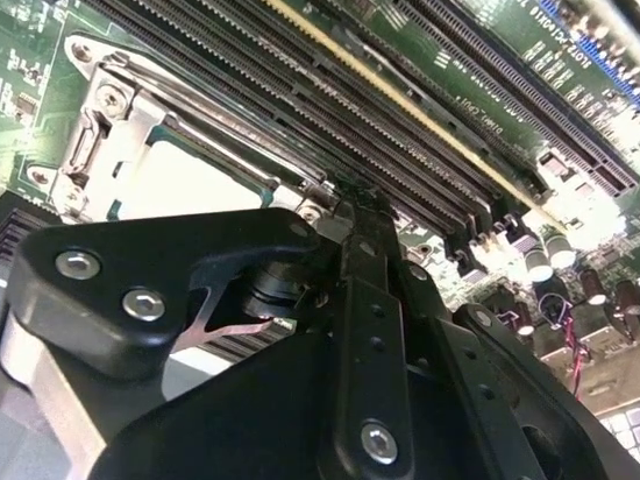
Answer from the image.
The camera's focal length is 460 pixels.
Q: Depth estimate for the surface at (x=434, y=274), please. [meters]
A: The camera is 0.178 meters from the surface at (x=434, y=274).
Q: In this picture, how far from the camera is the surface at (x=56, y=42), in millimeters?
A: About 130 millimeters.
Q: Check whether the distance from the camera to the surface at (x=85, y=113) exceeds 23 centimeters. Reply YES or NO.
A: NO
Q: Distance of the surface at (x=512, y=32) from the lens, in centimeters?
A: The camera is 11.5 centimeters from the surface at (x=512, y=32).
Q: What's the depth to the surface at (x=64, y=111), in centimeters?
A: 14.5 centimeters from the camera.
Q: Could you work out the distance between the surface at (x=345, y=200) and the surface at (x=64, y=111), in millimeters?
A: About 92 millimeters apart.
